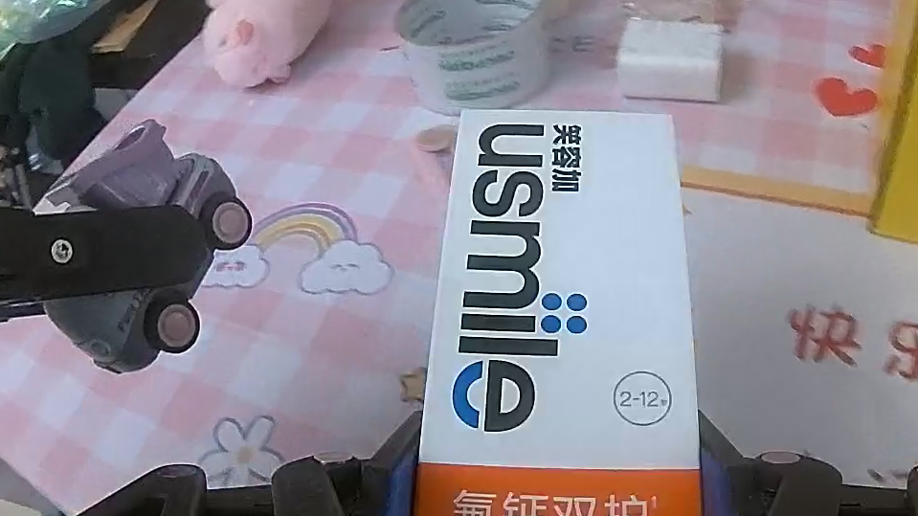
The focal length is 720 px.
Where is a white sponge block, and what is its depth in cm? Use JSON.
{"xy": [663, 57], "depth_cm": 34.0}
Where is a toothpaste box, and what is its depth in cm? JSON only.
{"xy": [557, 477], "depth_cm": 11.3}
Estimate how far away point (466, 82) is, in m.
0.352
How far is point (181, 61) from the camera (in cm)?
46.7
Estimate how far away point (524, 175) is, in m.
0.145
